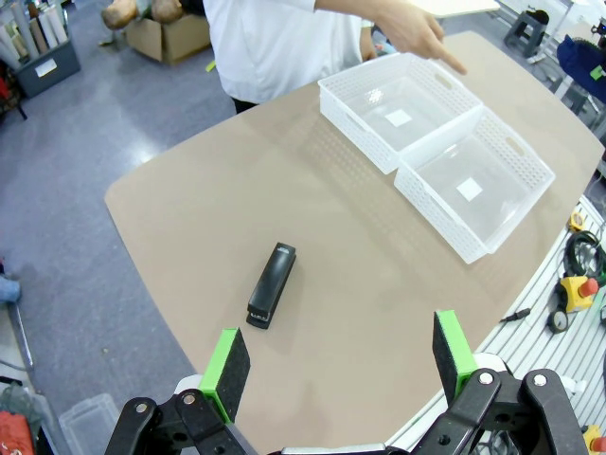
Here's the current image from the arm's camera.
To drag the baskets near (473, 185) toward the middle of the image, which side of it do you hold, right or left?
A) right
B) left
B) left

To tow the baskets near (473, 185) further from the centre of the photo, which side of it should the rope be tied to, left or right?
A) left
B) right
B) right

